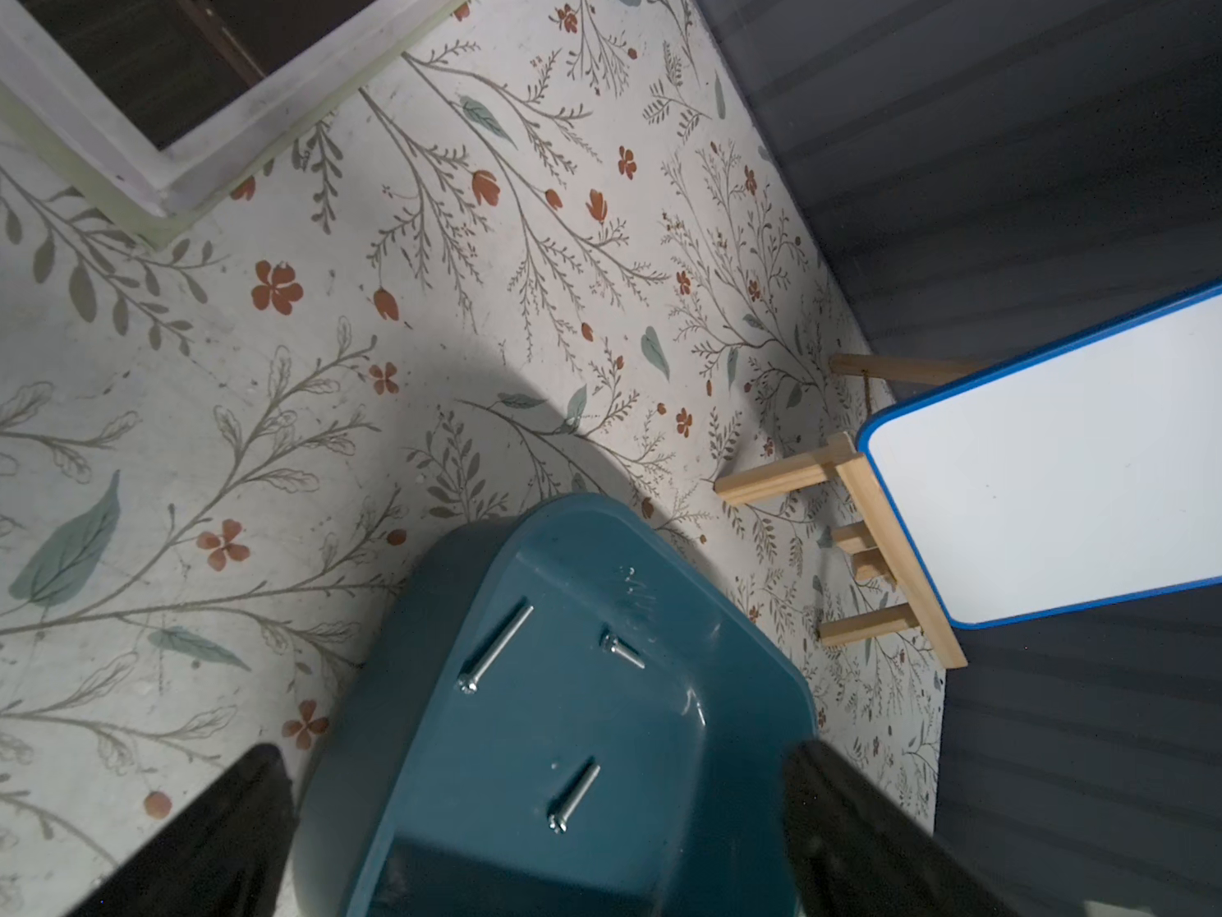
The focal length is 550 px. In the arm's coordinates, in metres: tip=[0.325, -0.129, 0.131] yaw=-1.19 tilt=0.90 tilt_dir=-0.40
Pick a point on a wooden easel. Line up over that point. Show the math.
Wooden easel: at (923, 609)
Where the gripper would land: (295, 655)
Gap right in the picture ~ 0.356 m
Gap up in the picture ~ -0.010 m, ignoring height (the point only appears above the landing spot because of the viewpoint)
Picture right, in the arm's axes = (cos(yaw), sin(yaw)) = (cos(-1.19), sin(-1.19)) = (0.372, -0.928)
Picture up, in the arm's axes = (-sin(yaw), cos(yaw)) = (0.928, 0.372)
Move = gap right * picture right + gap up * picture up = 0.356 * (0.372, -0.928) + (-0.010) * (0.928, 0.372) = (0.123, -0.334) m
Target = tip + move = (0.325, -0.129) + (0.123, -0.334) = (0.448, -0.463) m
Length of the move = sqrt(0.123**2 + (-0.334)**2) = 0.356 m
Lined up to begin with (within 0.02 m)? 0.356 >= 0.02, so no
